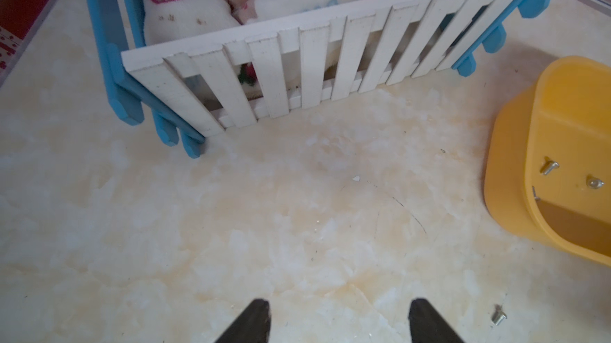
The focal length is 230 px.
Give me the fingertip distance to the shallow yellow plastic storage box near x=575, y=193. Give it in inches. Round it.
12

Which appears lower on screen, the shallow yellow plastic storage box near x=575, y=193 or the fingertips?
the fingertips

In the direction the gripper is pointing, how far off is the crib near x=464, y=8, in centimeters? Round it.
15

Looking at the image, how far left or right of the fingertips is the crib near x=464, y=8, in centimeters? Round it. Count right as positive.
9

